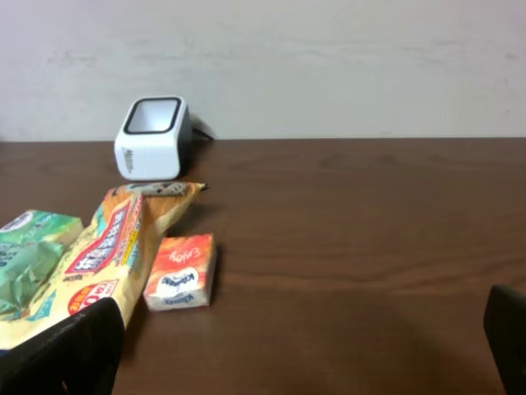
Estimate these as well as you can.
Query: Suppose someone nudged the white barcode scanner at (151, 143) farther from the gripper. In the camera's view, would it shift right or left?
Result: left
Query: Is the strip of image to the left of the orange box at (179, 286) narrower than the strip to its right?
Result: yes
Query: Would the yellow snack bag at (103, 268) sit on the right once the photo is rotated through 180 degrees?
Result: yes
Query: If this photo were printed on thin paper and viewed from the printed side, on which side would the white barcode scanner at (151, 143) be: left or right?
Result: left
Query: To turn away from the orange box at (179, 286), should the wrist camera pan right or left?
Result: right
